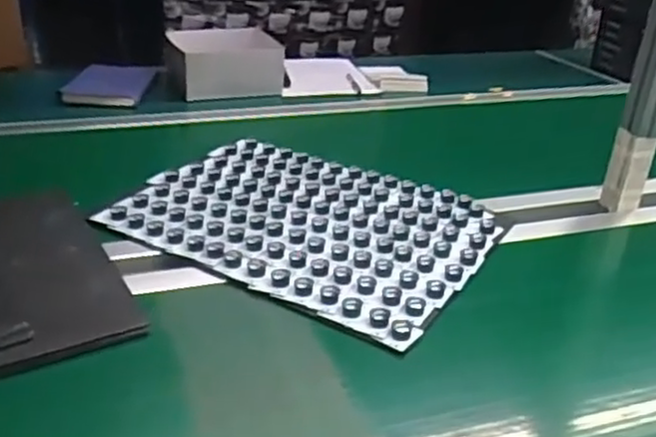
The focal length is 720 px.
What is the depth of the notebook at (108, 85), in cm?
142.9
